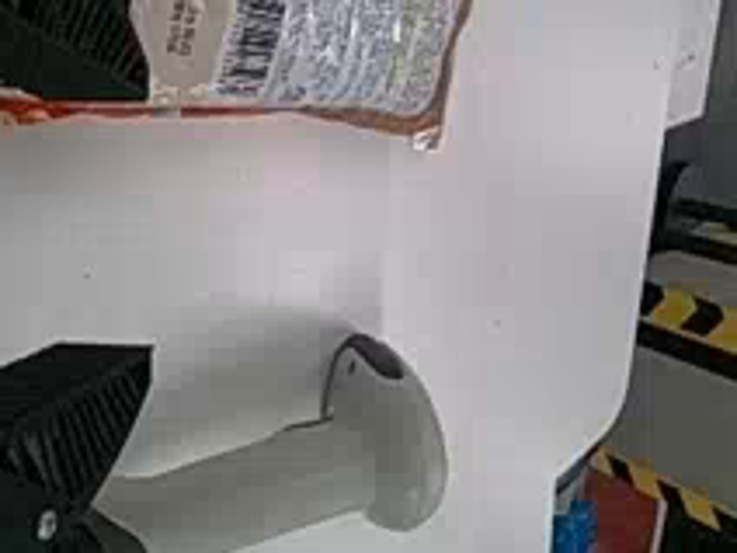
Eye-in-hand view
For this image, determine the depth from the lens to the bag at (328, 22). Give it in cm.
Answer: 24.0 cm
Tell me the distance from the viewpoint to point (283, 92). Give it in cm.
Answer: 24.3 cm
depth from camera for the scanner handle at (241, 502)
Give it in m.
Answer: 0.281 m
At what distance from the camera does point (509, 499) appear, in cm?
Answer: 56.7 cm
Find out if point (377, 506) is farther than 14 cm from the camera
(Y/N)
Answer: Y
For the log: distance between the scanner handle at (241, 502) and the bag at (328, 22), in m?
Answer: 0.172 m
